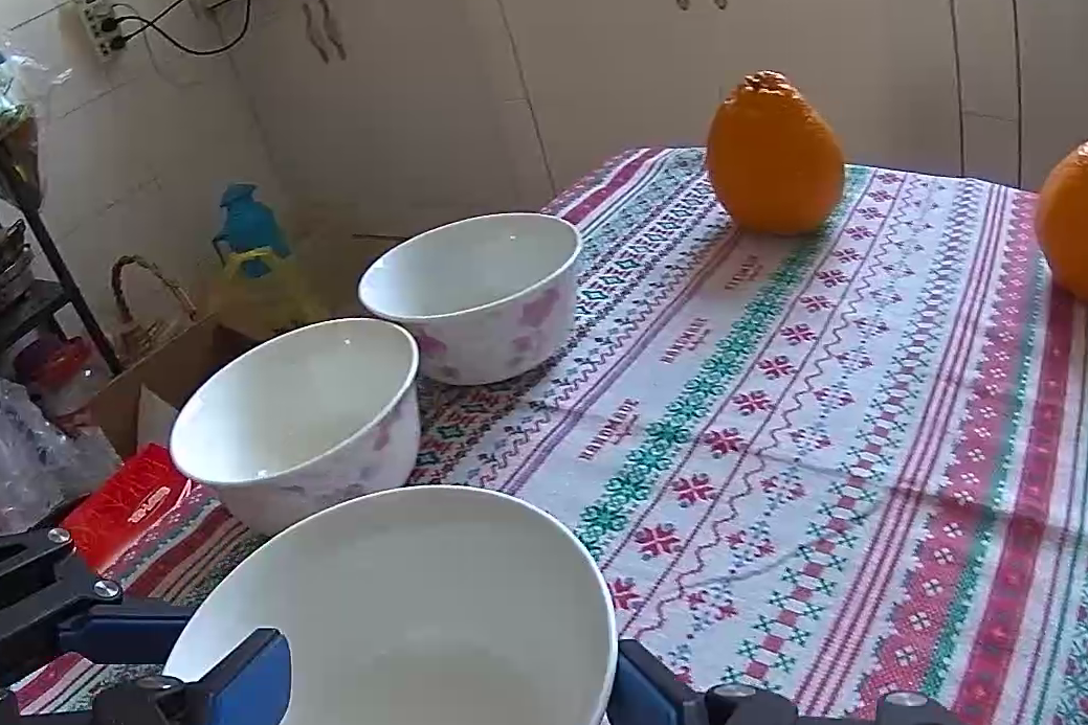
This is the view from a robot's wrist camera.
grip width for the top bowl located at (429, 282):
3.2 in
the top bowl located at (429, 282) distance from the orange located at (773, 155):
7.8 in
viewer distance to the top bowl located at (429, 282):
15.7 in
the orange located at (773, 155) distance to camera:
14.4 in
